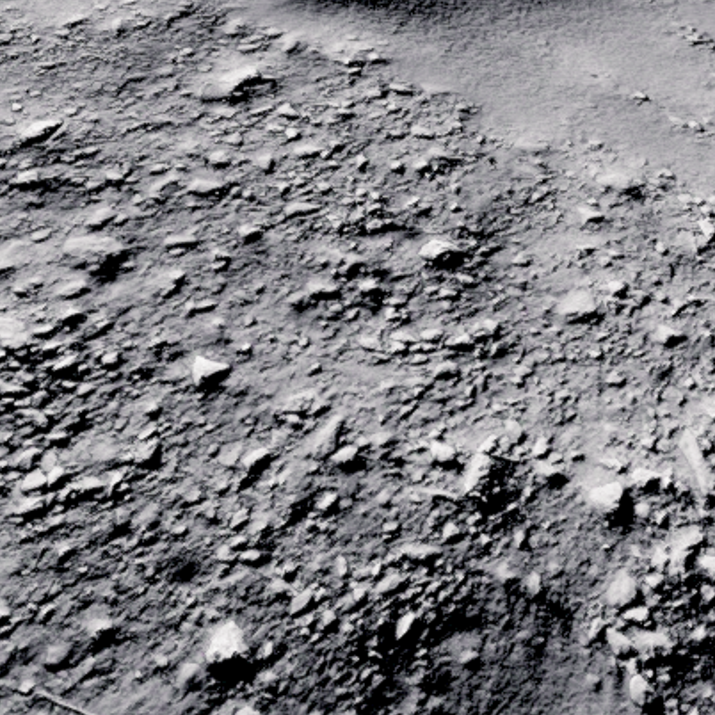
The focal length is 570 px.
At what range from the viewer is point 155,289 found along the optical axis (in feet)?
4.16

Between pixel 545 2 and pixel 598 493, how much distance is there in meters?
2.01

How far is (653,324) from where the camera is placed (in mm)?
1314

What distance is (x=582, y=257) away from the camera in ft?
4.65

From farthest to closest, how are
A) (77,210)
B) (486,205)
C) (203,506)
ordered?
(486,205) > (77,210) > (203,506)

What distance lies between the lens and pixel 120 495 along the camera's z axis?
3.34 ft

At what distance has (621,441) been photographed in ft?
3.74

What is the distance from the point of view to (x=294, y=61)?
1794 mm

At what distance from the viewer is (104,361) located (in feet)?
3.81

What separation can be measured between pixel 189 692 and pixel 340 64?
1720mm

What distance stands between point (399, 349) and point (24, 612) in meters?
0.80

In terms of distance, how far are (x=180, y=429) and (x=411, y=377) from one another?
468mm

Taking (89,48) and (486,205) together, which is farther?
(89,48)

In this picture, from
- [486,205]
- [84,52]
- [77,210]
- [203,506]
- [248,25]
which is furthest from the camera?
[248,25]

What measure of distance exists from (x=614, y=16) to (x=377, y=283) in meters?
1.73

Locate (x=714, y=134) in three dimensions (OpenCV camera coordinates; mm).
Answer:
(1132, -706, 1758)

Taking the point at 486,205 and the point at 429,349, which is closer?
the point at 429,349

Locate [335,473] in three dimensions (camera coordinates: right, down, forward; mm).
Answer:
(-39, 217, 1064)

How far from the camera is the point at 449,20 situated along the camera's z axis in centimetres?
203

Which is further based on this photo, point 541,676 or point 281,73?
point 281,73

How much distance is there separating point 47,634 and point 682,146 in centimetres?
199

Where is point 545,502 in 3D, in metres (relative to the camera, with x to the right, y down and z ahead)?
(0.36, 0.27, 1.06)

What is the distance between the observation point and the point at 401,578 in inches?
38.2
